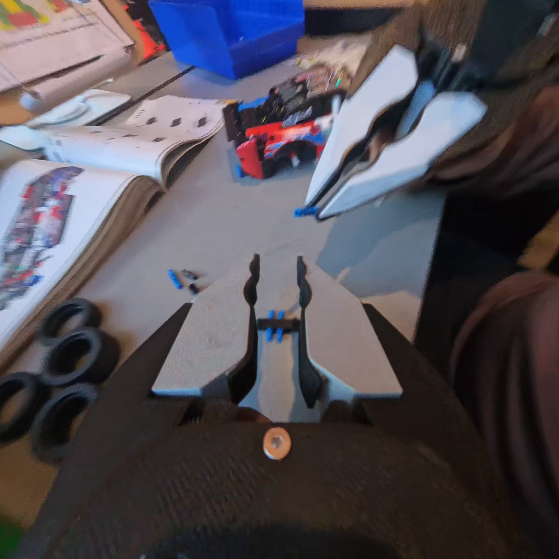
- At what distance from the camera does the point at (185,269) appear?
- Estimated at 23.3cm.
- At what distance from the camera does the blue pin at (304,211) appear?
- Estimated at 13.9cm.
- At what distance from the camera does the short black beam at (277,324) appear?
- Estimated at 18.4cm.
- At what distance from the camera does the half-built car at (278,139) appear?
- Estimated at 26.6cm.
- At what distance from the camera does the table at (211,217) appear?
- Estimated at 27.0cm.
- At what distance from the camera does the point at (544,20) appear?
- Estimated at 12.3cm.
